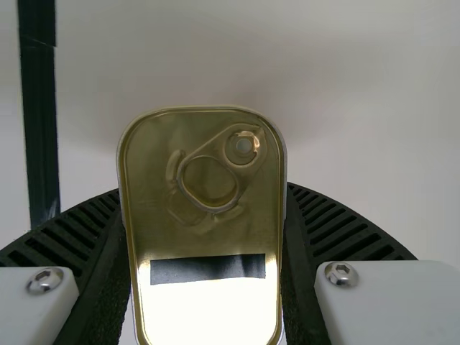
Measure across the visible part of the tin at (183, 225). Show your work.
True size ≈ 5.1 cm
Endpoints: (125, 225), (283, 225)
Apparent size = 283 − 125 = 158 px
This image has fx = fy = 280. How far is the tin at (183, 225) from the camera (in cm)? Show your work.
Distance from the camera = focal length × true size / apparent size = 280 × 5.1 / 158 = 9.0 cm
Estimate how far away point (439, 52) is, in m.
0.172
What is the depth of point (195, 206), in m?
0.091
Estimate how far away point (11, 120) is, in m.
0.161
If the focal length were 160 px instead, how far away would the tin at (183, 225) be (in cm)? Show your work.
Distance from the camera = focal length × true size / apparent size = 160 × 5.1 / 158 = 5.2 cm
